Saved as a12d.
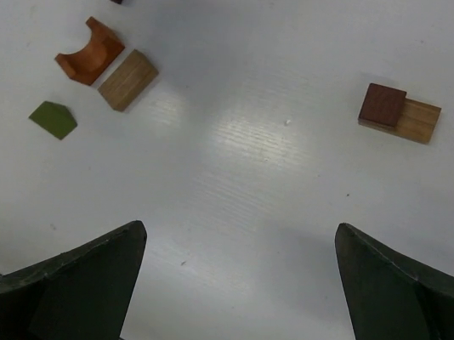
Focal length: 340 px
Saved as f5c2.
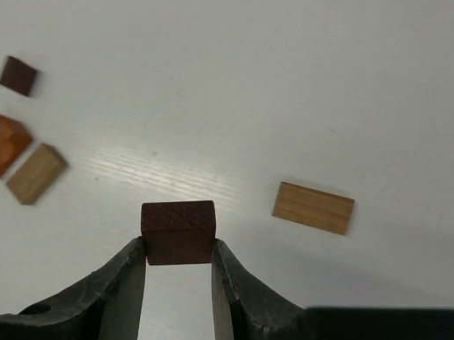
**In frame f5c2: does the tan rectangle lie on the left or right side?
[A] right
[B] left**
A

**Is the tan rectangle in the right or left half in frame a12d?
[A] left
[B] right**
A

